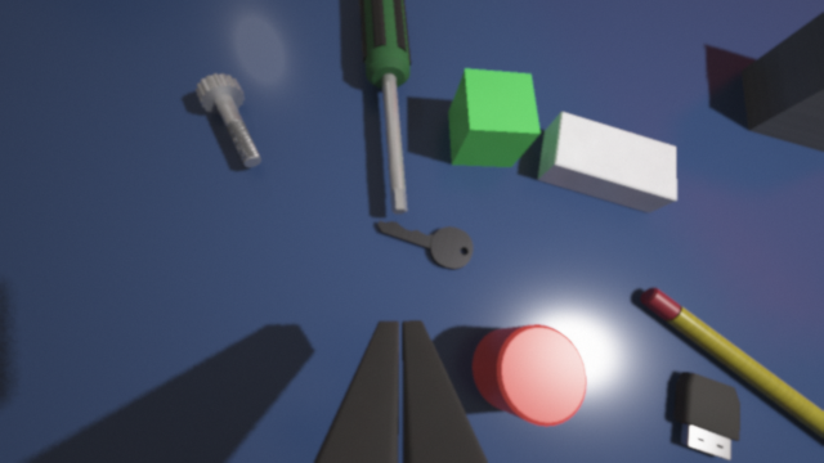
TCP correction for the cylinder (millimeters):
right 46, then down 25
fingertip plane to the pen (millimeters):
39
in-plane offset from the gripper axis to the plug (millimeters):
right 133, then down 62
